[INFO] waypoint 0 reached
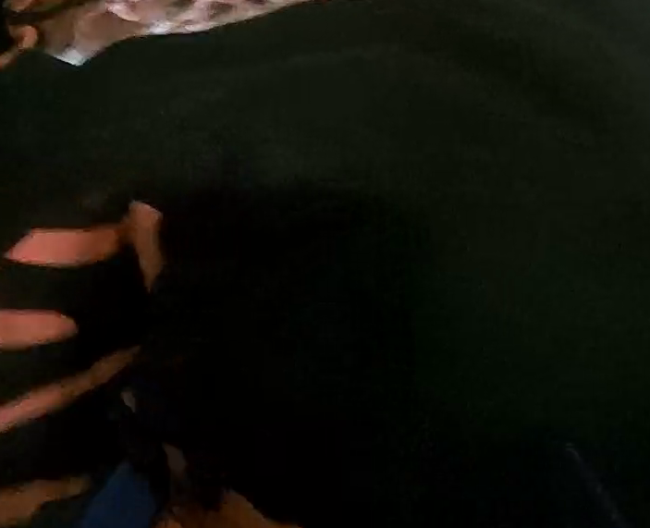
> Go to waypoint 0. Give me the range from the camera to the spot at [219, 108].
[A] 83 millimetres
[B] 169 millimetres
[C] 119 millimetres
B
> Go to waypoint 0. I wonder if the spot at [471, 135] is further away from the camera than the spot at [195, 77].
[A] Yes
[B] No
B
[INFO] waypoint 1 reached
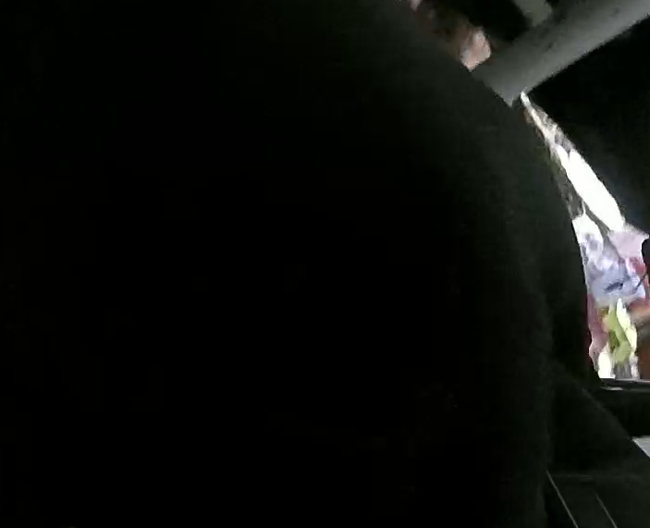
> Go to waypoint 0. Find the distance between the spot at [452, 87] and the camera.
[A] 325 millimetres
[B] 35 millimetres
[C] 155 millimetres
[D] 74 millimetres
C
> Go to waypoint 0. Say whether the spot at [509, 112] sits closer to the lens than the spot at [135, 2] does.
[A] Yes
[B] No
A
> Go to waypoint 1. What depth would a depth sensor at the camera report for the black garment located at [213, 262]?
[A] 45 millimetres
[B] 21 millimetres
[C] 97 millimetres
C
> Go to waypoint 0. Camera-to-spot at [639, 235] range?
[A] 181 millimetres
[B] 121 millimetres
B
